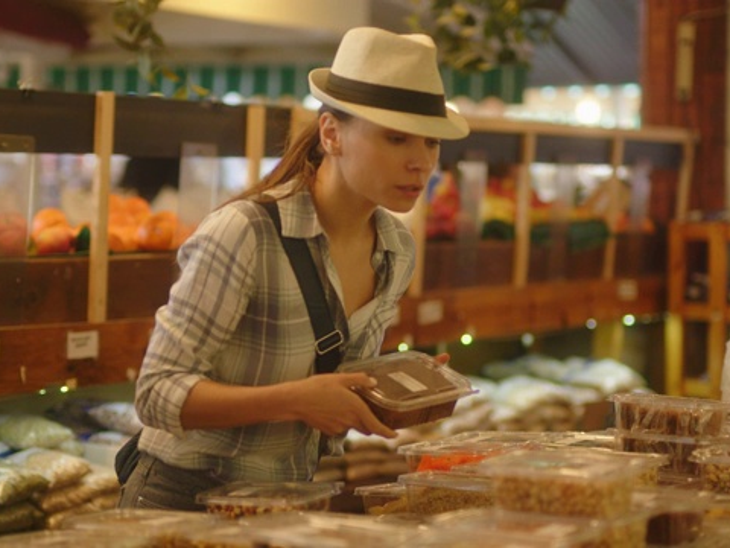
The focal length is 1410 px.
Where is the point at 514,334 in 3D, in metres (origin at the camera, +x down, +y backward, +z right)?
(0.28, -6.50, 0.69)

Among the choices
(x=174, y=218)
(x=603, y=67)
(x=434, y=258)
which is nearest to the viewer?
(x=174, y=218)

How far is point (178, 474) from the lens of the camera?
8.63 feet

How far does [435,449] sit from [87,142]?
2007 millimetres

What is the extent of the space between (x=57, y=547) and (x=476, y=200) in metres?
4.40

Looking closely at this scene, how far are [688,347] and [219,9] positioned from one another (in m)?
3.07

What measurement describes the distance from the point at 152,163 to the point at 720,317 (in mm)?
3465

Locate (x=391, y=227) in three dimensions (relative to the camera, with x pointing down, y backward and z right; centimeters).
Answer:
(-9, -284, 5)

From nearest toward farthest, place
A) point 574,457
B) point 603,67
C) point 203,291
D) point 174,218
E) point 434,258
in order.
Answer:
point 574,457 → point 203,291 → point 174,218 → point 434,258 → point 603,67

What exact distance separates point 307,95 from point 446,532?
28.4ft

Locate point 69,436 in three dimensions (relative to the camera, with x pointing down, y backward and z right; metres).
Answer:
(0.50, -4.41, -0.92)

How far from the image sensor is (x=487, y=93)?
10100mm

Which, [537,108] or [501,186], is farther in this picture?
[537,108]

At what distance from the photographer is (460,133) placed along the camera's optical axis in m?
2.66

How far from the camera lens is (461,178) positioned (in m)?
6.02

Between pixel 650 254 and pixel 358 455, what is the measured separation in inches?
113

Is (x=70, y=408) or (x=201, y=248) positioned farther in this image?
(x=70, y=408)

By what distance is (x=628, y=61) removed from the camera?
1106 centimetres

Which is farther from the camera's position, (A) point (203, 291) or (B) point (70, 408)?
(B) point (70, 408)

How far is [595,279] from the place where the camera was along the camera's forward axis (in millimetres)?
7084

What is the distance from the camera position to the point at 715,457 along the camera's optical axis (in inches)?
96.6

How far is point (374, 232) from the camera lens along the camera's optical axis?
2834 mm

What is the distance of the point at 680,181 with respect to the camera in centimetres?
791
